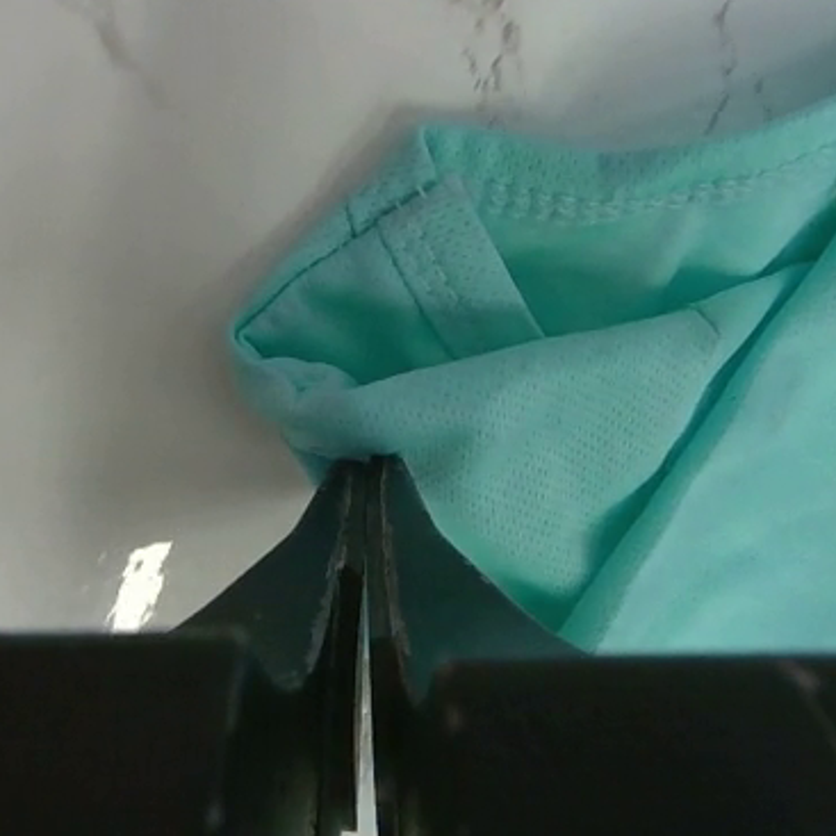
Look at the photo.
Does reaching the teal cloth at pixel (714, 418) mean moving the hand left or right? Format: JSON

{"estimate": "right"}

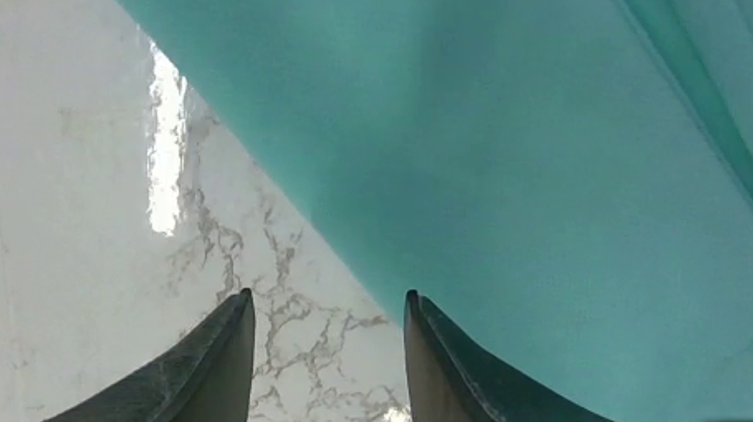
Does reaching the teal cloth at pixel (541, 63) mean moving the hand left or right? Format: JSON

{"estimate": "right"}

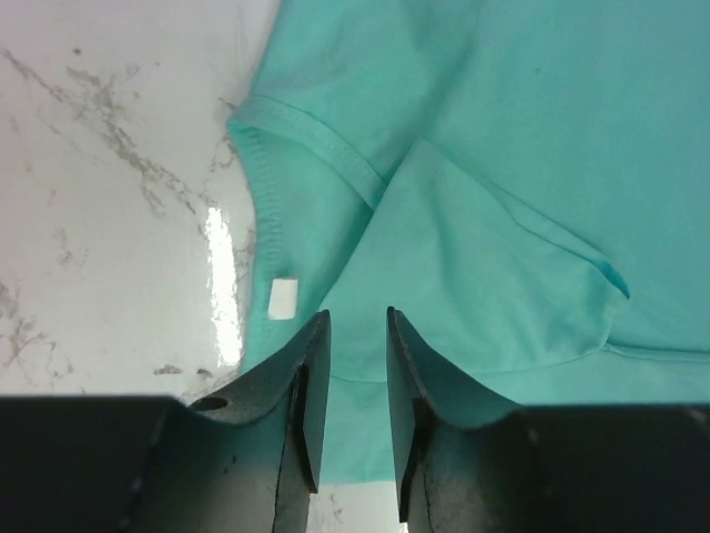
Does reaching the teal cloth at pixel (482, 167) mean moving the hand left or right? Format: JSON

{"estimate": "right"}

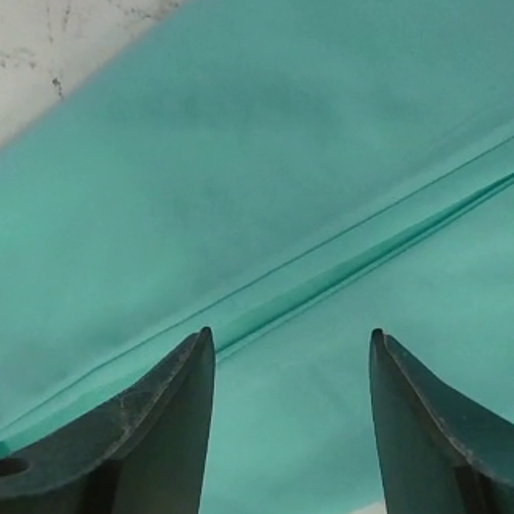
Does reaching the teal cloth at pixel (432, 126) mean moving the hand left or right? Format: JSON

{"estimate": "right"}

